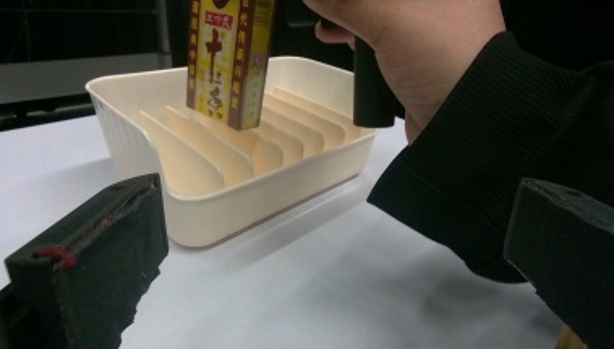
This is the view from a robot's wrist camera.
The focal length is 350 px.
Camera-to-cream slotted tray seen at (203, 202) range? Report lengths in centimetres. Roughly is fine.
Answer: 22 centimetres.
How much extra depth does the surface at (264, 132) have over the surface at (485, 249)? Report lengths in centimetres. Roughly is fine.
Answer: 14 centimetres.
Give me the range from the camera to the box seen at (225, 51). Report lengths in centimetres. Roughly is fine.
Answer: 25 centimetres.
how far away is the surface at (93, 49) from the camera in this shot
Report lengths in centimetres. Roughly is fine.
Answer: 164 centimetres.
